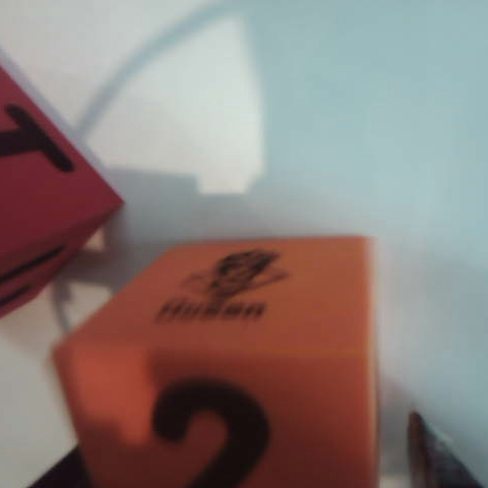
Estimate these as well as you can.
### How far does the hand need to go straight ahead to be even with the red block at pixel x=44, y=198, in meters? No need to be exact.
0.03 m

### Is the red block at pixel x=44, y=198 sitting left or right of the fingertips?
left

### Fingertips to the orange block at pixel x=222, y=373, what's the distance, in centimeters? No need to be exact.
3 cm

